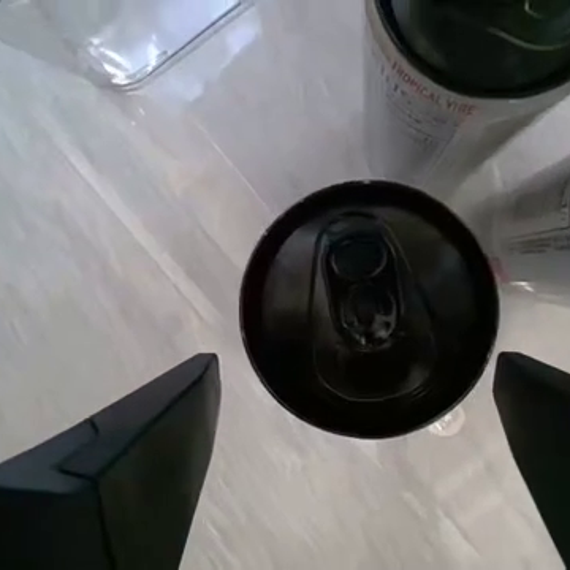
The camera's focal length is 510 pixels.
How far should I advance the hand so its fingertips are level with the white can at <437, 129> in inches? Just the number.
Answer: 1.6
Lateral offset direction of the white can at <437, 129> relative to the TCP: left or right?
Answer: right
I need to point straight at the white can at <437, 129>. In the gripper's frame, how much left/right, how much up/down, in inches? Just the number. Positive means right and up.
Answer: [0.8, 1.9]
